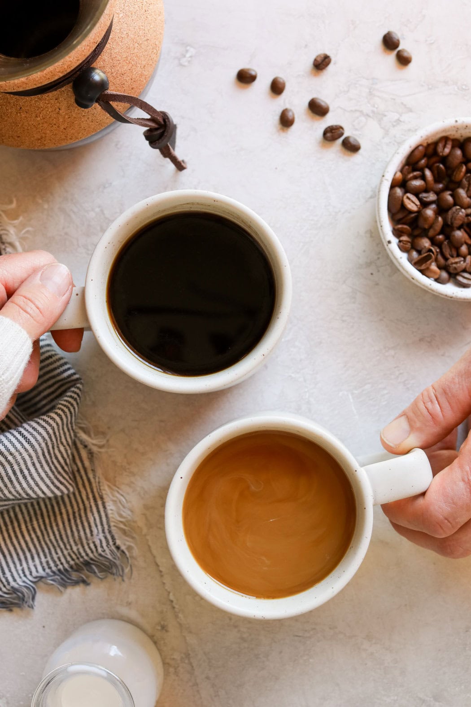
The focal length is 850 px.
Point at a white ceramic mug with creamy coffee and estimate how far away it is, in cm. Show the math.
Pixel: (364, 497)
Endpoints: (174, 556), (428, 463)
Size in the image = sqrt((428 - 174)^2 + (556 - 463)^2) = 270 px
True size ≈ 12.2 cm
Distance from the camera = focal length * true size / size in the image = 850 * 12.2 / 270 = 38.4 cm
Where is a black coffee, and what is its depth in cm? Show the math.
Pixel: (190, 292)
Endpoints: (107, 298), (274, 288)
Size in the image = sqrt((274 - 107)^2 + (298 - 288)^2) = 167 px
True size ≈ 8.1 cm
Distance from the camera = focal length * true size / size in the image = 850 * 8.1 / 167 = 41.2 cm
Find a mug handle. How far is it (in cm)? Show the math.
Pixel: (398, 475)
Endpoints: (369, 480), (431, 469)
Size in the image = sqrt((431 - 369)^2 + (480 - 469)^2) = 63 px
True size ≈ 2.8 cm
Distance from the camera = focal length * true size / size in the image = 850 * 2.8 / 63 = 37.8 cm
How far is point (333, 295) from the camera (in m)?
0.449
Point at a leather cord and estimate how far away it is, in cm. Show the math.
Pixel: (153, 123)
Endpoints: (68, 72), (185, 163)
Size in the image = sqrt((185 - 68)^2 + (163 - 72)^2) = 148 px
True size ≈ 6.9 cm
Distance from the camera = focal length * true size / size in the image = 850 * 6.9 / 148 = 39.6 cm
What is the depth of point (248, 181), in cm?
44.9
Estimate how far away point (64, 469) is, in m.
0.436
